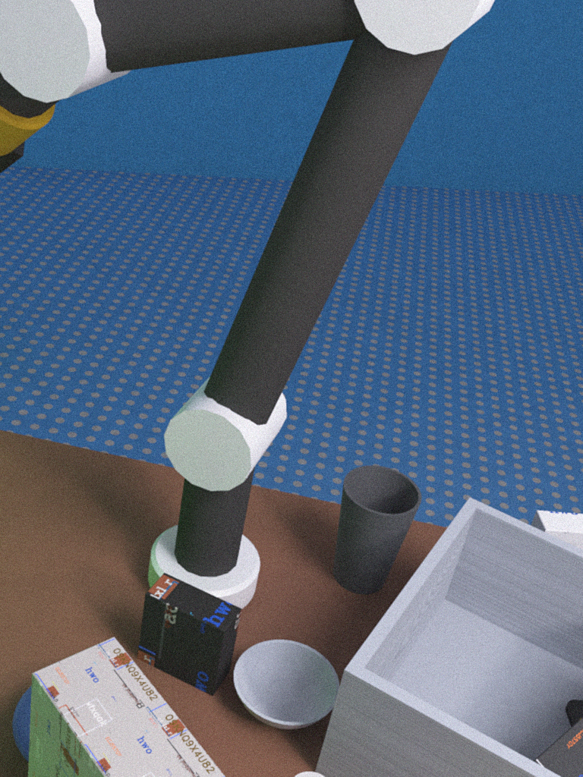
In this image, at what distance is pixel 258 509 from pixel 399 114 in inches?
20.06

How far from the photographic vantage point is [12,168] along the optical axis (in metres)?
3.99

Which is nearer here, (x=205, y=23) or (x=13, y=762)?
(x=205, y=23)

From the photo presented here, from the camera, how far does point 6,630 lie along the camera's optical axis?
2.751ft

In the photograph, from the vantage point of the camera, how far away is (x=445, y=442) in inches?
111.01

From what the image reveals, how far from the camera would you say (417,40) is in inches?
23.34

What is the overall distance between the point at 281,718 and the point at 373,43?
528mm

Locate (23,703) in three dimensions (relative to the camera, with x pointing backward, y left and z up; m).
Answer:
(-0.745, 0.205, -0.240)

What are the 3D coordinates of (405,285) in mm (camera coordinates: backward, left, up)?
(-3672, -430, 387)

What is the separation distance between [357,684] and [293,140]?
12.554 ft

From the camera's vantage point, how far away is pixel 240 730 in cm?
79.3

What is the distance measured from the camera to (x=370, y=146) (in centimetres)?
64.9

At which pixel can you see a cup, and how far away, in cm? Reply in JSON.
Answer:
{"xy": [370, 530], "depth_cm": 89.6}

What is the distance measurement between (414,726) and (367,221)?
3583 mm

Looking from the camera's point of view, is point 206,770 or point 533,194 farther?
point 533,194

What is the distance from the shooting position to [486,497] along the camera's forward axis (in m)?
2.63

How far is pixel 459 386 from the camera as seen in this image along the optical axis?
3104 mm
